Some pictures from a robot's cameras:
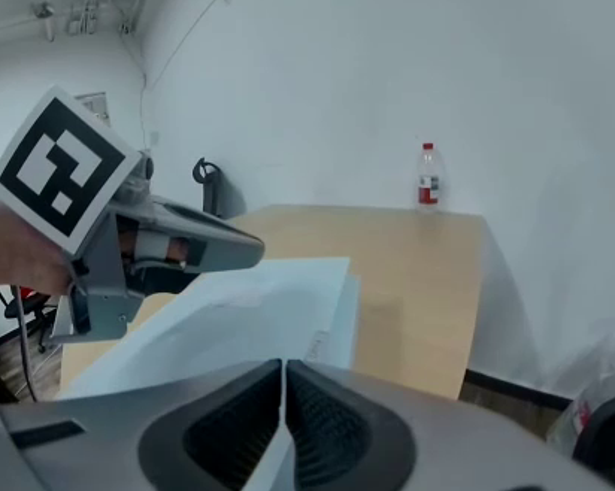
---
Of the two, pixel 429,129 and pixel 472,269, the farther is pixel 429,129.
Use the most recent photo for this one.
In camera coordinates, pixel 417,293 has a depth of 34.9 cm.
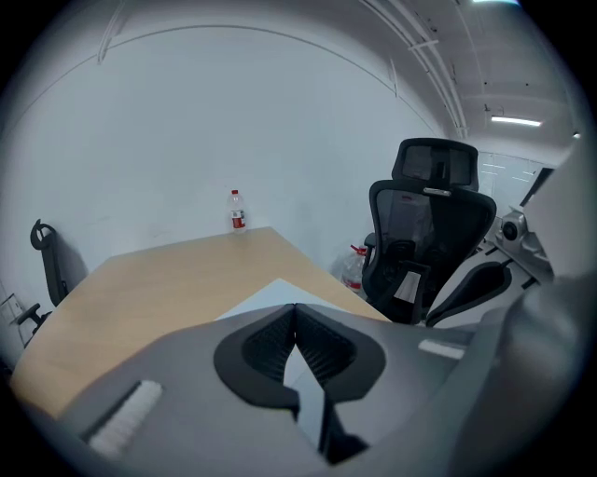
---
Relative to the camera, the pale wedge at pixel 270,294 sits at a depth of 31.1 cm.
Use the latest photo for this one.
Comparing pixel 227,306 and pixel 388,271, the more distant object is pixel 388,271.
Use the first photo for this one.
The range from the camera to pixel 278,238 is 70.5 cm.
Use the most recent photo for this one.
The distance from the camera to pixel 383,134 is 107.6 cm.
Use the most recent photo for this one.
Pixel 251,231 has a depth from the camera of 75.6 cm.
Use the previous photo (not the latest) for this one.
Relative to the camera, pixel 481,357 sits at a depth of 77.1 cm.
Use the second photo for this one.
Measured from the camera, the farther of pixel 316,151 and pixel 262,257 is pixel 316,151.
